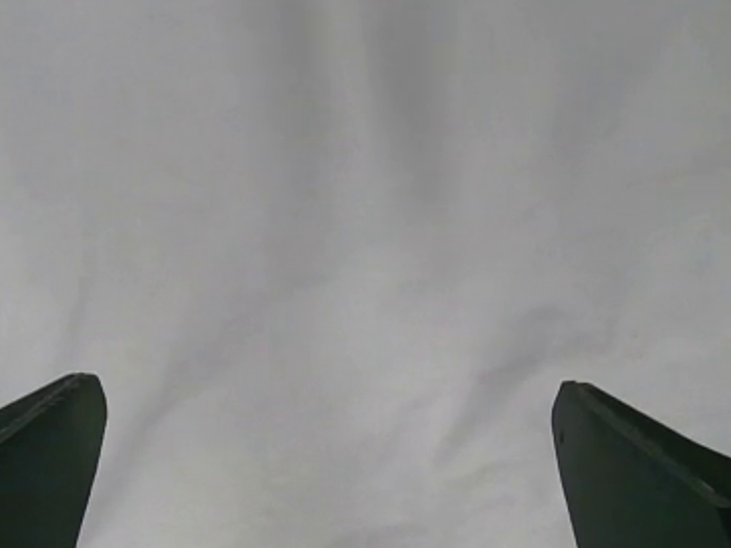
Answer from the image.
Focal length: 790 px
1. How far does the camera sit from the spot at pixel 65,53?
297 mm.
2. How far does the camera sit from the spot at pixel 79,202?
312 mm.
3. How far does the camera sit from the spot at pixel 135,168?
305 mm.
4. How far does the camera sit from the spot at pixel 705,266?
284 mm.
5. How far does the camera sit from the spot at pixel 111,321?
325 mm.
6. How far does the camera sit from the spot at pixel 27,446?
112 mm.
